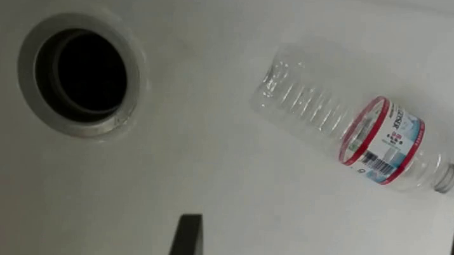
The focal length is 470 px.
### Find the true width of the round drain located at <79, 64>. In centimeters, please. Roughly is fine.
11 cm

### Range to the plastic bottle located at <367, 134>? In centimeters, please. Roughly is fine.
37 cm

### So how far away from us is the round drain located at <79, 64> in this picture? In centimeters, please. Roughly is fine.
44 cm

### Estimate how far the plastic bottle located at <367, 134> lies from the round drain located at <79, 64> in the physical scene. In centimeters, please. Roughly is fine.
27 cm

